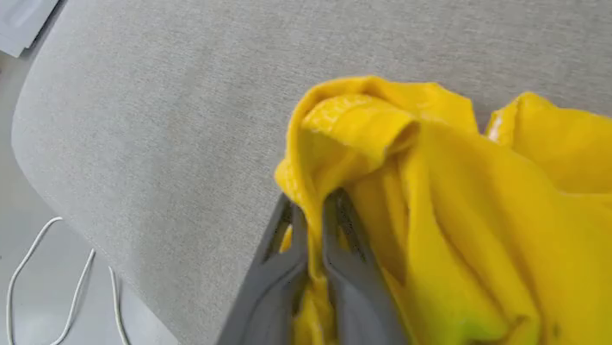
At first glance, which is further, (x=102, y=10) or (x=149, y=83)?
(x=102, y=10)

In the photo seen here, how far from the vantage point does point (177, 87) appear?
310 mm

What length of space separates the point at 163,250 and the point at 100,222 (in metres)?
0.080

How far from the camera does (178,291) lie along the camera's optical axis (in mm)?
266

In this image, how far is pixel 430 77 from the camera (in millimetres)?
203

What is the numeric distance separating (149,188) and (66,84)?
0.191 metres

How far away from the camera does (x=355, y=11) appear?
241mm

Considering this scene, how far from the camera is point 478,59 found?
0.193m

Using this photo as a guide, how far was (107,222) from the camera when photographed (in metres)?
0.324

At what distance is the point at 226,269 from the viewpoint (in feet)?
0.817

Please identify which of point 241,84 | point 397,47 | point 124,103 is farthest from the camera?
point 124,103

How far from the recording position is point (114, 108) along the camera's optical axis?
0.352 m

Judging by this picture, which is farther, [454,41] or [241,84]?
[241,84]

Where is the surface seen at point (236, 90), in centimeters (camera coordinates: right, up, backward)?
(-4.6, 5.4, -27.6)

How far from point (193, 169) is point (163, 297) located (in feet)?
0.270

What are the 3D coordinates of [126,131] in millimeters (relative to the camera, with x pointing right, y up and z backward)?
(-142, 32, -335)
